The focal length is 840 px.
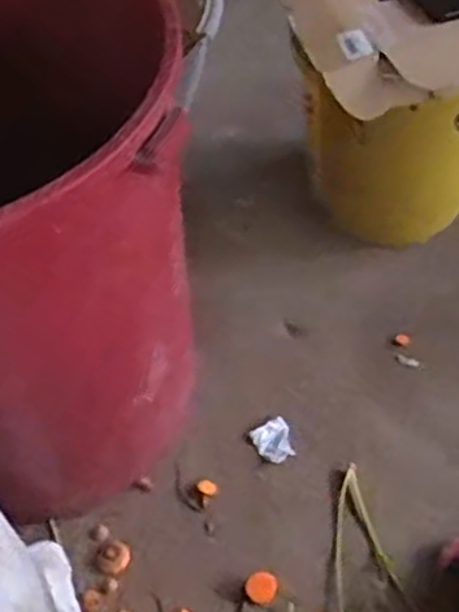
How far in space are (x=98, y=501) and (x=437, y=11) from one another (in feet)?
2.35

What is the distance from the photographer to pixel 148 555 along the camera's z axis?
38.65 inches

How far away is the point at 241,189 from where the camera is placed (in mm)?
1311

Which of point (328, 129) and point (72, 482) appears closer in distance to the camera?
point (72, 482)

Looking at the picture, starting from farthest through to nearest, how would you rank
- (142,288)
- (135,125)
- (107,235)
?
(142,288) → (107,235) → (135,125)

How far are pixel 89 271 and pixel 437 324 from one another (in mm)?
626

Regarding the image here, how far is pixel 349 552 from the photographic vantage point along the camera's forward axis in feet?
3.21

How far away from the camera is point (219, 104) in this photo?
1.55 metres

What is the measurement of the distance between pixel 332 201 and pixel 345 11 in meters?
0.38

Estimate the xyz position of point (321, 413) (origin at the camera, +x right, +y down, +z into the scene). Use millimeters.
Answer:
(119, 136, 1088)

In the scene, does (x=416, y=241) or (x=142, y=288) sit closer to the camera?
(x=142, y=288)

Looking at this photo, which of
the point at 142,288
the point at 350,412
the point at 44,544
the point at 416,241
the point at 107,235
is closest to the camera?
the point at 107,235

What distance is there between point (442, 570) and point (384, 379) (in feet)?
0.85

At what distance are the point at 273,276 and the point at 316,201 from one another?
0.16 m

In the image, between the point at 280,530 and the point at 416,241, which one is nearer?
the point at 280,530

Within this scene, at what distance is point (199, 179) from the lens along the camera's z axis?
1294mm

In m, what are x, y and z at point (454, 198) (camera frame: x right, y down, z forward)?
(0.320, -0.153, 1.178)

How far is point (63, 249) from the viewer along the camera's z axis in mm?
661

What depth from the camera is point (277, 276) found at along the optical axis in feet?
3.97

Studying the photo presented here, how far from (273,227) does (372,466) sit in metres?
0.41

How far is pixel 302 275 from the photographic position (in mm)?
1224

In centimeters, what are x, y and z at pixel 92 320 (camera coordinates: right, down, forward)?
(-12.9, 1.3, 79.6)

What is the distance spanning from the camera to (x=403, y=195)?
1.21 m
